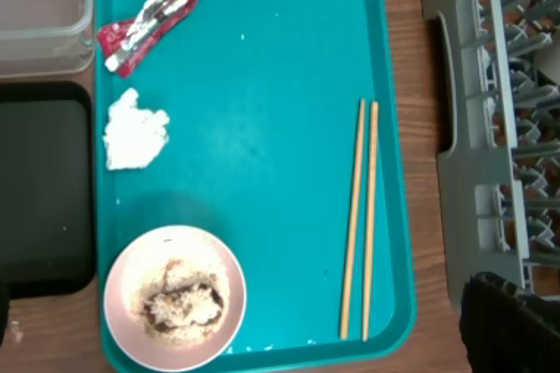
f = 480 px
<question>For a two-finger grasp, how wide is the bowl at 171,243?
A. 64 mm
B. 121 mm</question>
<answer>B.</answer>
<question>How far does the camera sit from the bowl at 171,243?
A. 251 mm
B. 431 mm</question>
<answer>B.</answer>
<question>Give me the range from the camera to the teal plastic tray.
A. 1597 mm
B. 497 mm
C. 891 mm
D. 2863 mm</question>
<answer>B.</answer>
